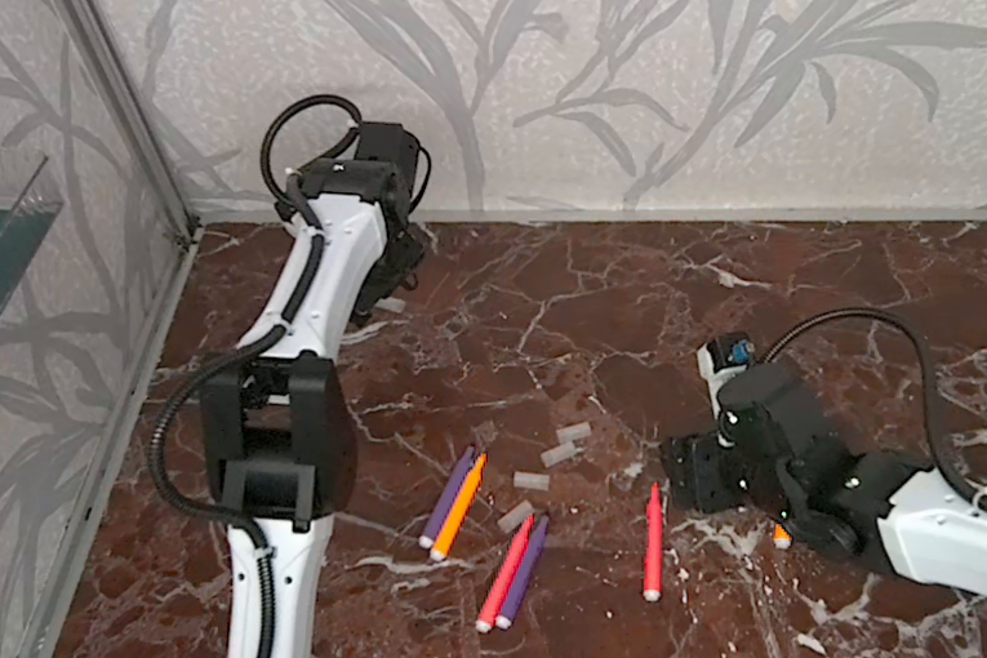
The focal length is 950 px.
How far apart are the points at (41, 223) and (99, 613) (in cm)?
38.4
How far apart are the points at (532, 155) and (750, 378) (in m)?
0.579
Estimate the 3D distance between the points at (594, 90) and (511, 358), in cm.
33.3
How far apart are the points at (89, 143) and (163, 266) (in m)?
0.220
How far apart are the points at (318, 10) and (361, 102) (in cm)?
12.9
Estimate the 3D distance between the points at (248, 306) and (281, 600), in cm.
55.9
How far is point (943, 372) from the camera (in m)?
1.085
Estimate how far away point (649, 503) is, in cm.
97.1
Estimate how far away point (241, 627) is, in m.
0.669
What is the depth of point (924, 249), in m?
1.210
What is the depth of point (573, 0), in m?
1.042
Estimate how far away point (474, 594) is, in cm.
91.9
